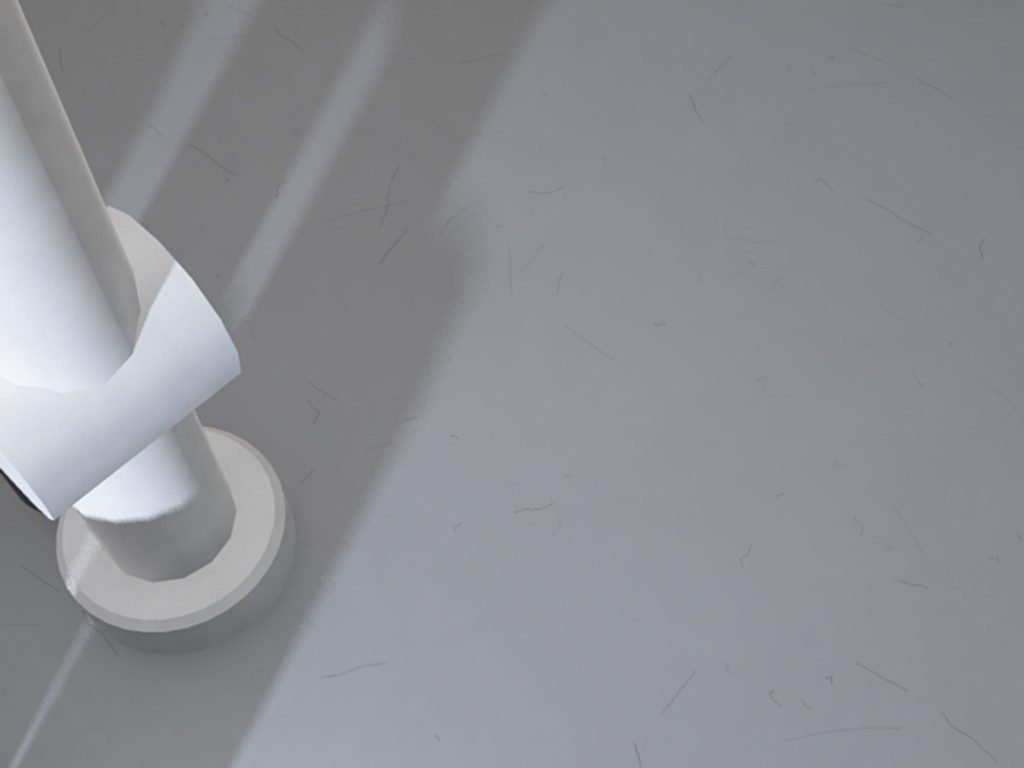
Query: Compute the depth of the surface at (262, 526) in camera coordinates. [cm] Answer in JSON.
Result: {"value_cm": 56.8}
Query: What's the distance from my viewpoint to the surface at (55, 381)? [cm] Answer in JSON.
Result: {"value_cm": 41.8}
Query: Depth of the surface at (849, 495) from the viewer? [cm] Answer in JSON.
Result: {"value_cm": 60.7}
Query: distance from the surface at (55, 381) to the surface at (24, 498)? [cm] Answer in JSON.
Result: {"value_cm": 21.3}
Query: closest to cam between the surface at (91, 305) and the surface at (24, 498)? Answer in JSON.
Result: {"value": "surface at (91, 305)"}
